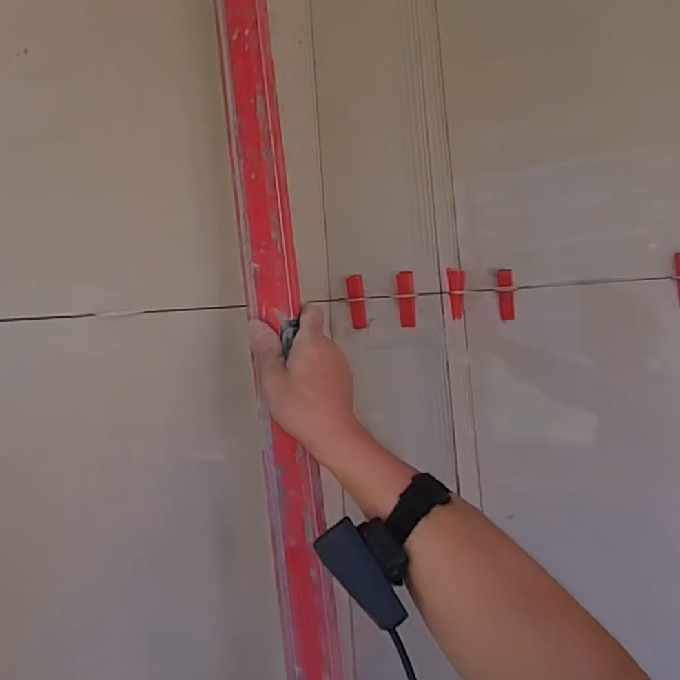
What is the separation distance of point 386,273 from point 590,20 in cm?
69.0

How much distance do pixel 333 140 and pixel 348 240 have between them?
0.485 ft

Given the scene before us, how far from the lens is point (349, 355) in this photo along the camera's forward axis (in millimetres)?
744

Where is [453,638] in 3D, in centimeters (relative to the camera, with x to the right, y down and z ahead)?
(7.0, 18.1, 36.1)

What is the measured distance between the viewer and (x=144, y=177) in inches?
17.93

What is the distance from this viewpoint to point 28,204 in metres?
0.39

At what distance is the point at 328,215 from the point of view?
28.85 inches

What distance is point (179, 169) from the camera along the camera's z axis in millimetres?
473

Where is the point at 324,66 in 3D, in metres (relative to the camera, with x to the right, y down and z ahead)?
(-0.023, -0.398, 0.684)

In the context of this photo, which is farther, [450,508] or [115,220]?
[115,220]

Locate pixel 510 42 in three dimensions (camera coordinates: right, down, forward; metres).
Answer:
(0.367, -0.649, 1.034)

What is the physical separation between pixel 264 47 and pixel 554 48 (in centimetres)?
82.6

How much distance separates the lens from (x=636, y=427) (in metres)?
1.57

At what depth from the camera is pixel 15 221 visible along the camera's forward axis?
0.38m

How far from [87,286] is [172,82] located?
20.7cm

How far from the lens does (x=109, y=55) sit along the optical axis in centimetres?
40.8

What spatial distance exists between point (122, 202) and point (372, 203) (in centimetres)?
36.6

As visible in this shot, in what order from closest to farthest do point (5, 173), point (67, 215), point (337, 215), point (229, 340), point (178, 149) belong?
1. point (5, 173)
2. point (67, 215)
3. point (178, 149)
4. point (229, 340)
5. point (337, 215)

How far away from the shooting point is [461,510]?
1.265 ft

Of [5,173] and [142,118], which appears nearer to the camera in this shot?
[5,173]

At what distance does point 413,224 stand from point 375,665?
2.091ft

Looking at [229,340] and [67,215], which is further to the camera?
[229,340]

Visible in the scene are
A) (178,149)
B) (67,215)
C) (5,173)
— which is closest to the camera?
(5,173)
